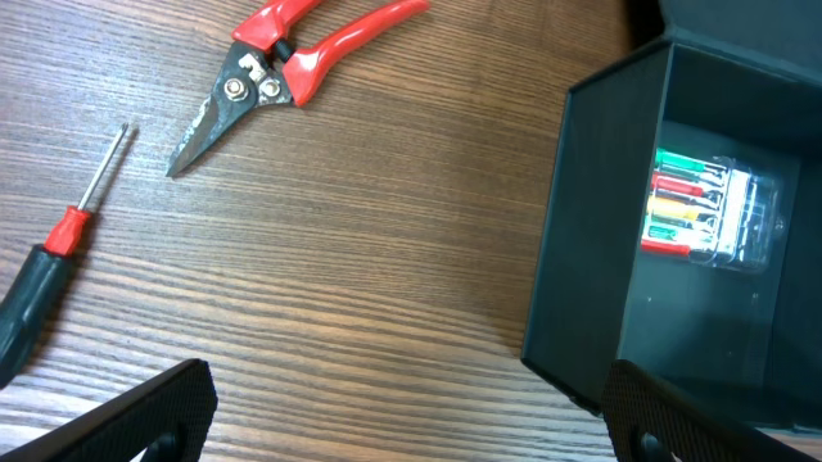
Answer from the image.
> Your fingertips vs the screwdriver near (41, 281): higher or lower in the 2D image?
Lower
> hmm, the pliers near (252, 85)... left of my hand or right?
Left
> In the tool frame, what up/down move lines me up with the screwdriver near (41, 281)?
1.5 inches down
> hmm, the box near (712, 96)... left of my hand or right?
Right
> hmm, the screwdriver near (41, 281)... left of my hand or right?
Left
